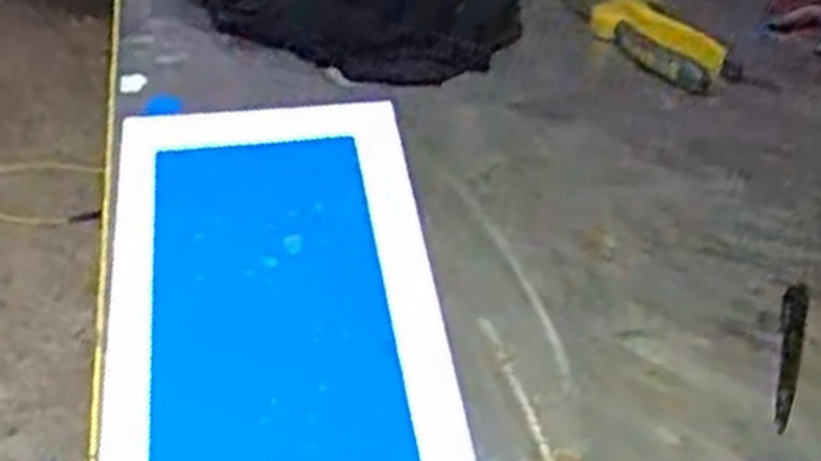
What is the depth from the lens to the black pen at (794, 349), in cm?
69.2
